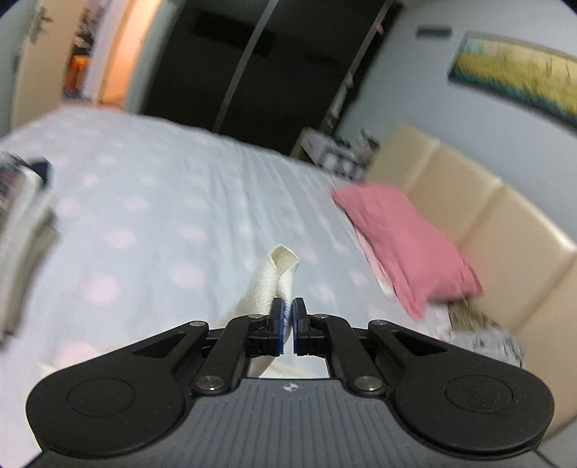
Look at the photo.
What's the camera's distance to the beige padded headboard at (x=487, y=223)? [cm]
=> 91.5 centimetres
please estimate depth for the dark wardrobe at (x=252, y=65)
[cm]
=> 186.6 centimetres
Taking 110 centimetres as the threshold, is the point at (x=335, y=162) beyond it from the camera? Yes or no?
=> Yes
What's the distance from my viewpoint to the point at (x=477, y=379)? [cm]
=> 5.1 centimetres
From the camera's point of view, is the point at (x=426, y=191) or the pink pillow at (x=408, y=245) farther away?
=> The point at (x=426, y=191)
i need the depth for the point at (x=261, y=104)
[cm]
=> 208.8 centimetres
